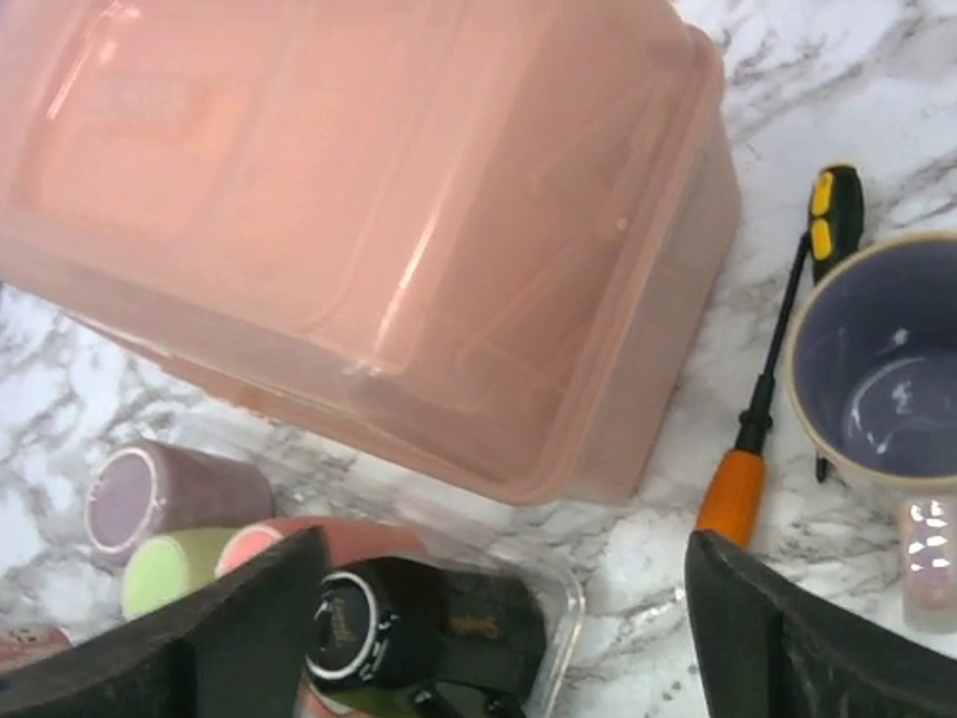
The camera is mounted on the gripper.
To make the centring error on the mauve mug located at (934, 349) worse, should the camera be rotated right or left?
left
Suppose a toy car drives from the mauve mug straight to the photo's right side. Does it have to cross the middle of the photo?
no
